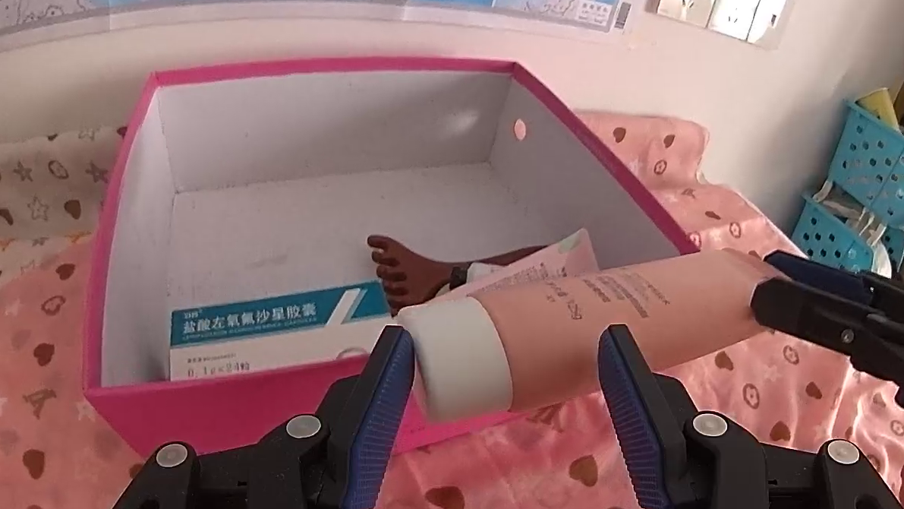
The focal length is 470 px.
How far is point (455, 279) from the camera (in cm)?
28.7
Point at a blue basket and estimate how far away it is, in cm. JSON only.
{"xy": [879, 166], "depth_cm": 67.4}
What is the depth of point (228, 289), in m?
0.26
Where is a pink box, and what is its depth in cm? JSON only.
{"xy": [255, 177], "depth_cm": 33.5}
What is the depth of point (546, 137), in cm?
35.9
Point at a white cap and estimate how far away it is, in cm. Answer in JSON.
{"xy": [458, 345], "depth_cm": 12.2}
